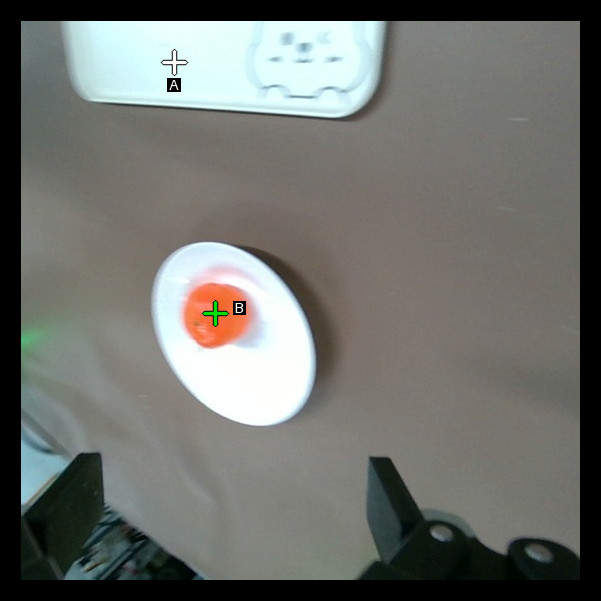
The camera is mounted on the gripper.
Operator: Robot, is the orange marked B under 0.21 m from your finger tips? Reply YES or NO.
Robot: NO.
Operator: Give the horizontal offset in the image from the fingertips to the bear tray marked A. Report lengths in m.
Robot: I'd say 0.083 m to the left.
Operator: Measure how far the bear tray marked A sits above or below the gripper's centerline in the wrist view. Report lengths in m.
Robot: Go 0.270 m up.
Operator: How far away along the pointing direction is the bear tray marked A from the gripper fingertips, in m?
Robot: I'd say 0.329 m.
